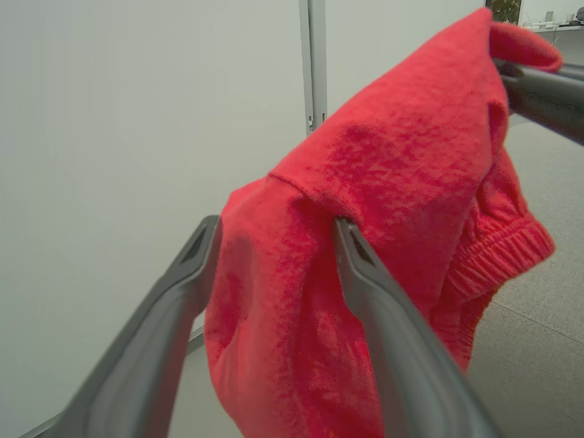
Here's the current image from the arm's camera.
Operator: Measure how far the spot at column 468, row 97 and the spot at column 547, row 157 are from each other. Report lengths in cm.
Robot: 84.8 centimeters
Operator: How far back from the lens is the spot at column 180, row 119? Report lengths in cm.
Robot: 53.0 centimeters
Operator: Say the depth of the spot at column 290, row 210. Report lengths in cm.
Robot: 10.5 centimeters
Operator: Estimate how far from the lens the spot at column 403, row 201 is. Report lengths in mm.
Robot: 105 millimeters
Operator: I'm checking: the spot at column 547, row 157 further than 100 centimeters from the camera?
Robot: no
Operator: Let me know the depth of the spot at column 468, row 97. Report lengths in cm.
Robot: 10.1 centimeters
